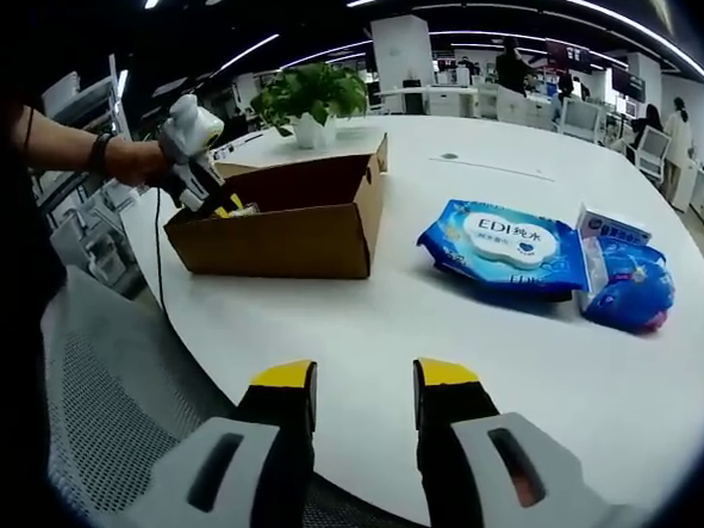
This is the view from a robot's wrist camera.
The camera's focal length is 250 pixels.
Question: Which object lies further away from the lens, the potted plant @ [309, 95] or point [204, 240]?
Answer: The potted plant @ [309, 95]

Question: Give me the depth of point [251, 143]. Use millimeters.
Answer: 1174 mm

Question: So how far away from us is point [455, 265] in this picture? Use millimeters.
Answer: 230 mm

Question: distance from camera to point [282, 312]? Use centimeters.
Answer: 25.7 cm

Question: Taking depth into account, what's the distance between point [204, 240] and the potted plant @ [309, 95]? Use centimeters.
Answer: 55.3 cm

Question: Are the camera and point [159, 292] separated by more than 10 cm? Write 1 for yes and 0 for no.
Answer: 1

